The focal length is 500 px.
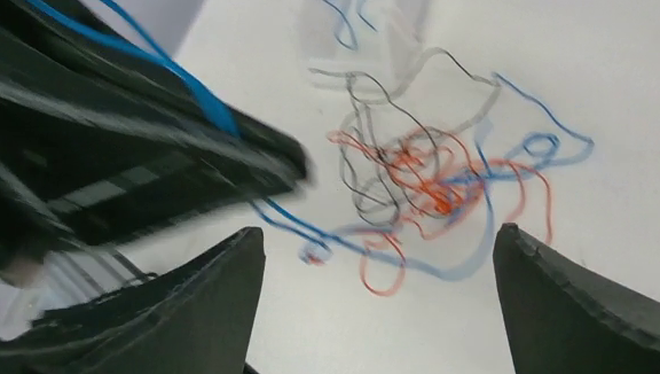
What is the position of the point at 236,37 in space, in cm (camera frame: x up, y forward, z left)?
(20.1, 67.7, 12.3)

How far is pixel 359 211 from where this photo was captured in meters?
0.500

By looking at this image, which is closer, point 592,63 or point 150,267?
point 592,63

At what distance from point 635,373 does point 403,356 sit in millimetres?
394

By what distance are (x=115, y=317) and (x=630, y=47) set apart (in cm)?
45.3

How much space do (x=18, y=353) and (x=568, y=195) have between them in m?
0.411

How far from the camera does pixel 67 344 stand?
2.70 inches

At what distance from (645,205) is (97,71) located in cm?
38.1

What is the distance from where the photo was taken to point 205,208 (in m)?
0.174

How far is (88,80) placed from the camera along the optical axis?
5.94 inches

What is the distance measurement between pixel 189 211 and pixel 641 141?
36.4 centimetres

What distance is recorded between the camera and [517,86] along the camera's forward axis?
445 millimetres

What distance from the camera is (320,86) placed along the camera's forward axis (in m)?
0.574

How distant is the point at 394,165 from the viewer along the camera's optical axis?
1.615 feet

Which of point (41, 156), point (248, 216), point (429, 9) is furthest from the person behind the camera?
point (248, 216)

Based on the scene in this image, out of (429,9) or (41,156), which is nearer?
(41,156)

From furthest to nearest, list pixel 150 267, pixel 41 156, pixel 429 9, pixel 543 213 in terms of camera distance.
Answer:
1. pixel 150 267
2. pixel 429 9
3. pixel 543 213
4. pixel 41 156

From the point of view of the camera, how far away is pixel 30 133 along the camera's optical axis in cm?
16.3

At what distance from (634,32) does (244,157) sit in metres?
0.399

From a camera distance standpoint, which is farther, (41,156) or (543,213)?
(543,213)

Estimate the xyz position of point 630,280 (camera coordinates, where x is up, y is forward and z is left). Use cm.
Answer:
(-7.2, 35.5, -23.0)

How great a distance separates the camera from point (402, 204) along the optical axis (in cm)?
47.7

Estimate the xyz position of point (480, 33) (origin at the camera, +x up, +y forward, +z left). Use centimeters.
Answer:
(15.4, 48.0, -15.2)
